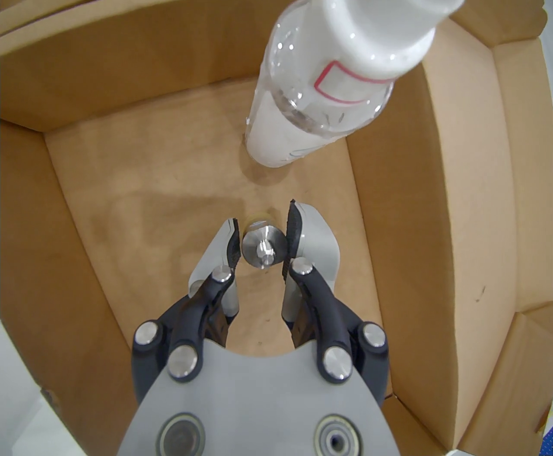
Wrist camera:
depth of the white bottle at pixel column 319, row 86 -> 5 cm
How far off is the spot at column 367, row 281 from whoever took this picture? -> 18 cm
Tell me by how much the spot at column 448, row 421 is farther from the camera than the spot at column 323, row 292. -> 6 cm
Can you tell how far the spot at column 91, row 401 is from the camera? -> 10 cm
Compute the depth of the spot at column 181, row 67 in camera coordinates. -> 11 cm
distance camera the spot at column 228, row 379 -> 5 cm
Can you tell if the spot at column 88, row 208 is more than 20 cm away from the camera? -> No
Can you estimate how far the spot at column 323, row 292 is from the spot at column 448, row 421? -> 18 cm
